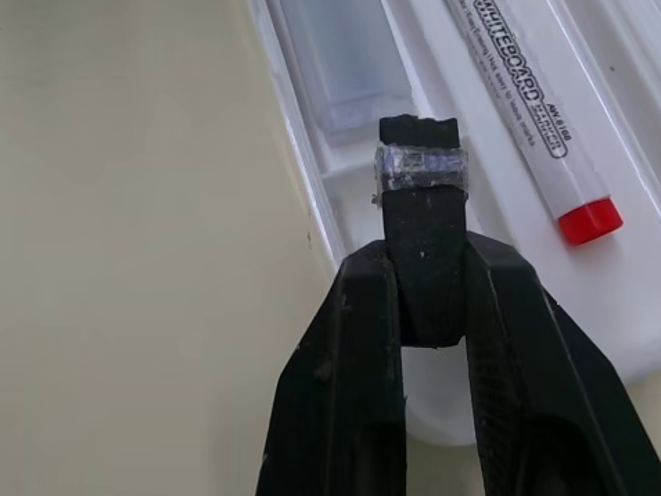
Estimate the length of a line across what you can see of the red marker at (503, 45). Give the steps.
Real size ≈ 1.4 cm
Edges: (474, 60), (520, 37)
Size in the image = √((520 − 474)² + (60 − 37)²) = 51 px
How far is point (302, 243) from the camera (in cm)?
13.8
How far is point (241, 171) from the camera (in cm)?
14.3
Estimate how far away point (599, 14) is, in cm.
15.1
